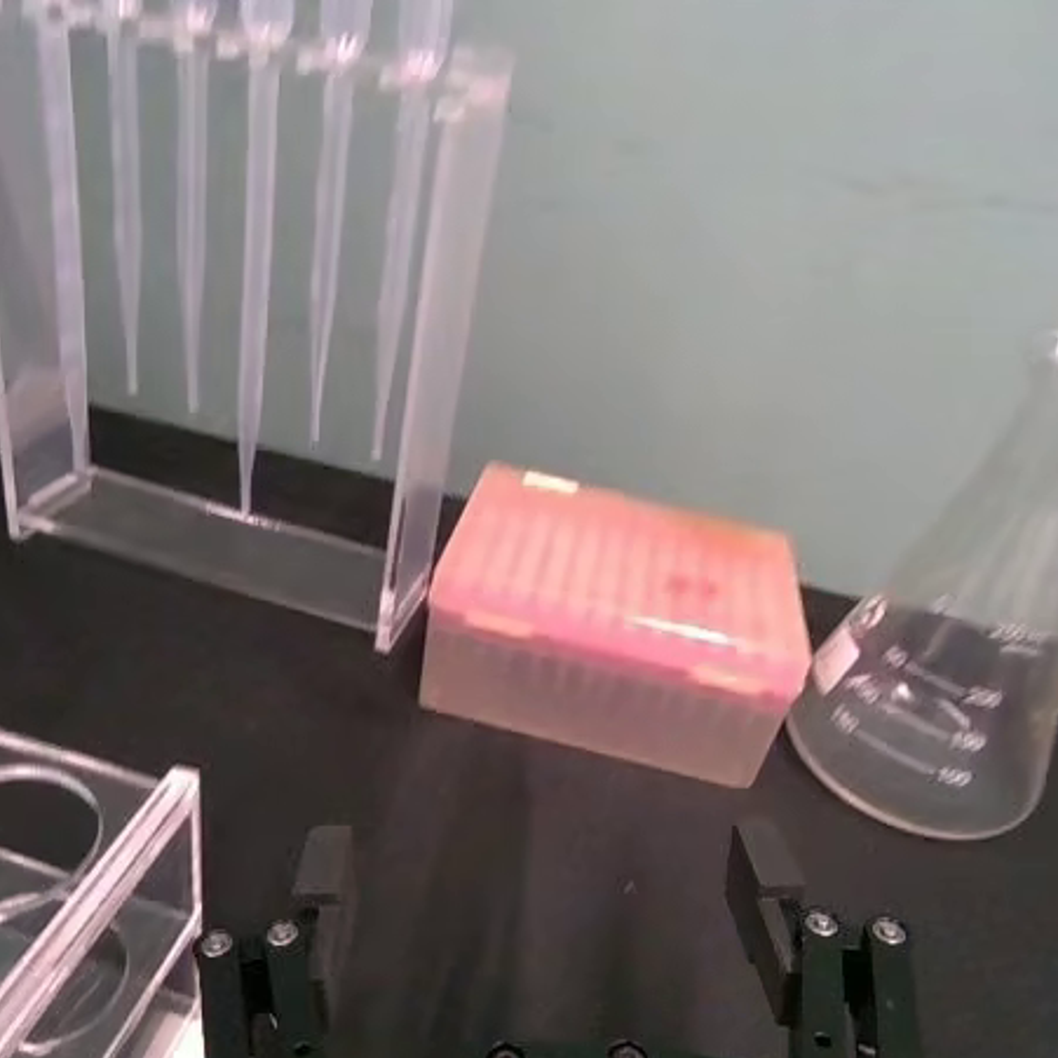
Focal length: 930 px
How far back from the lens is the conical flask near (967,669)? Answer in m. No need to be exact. ~0.27 metres
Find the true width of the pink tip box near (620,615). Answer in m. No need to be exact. ~0.12 metres
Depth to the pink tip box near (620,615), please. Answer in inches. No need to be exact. ~11 inches
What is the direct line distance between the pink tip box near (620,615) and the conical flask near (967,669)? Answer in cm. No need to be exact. ~10 centimetres
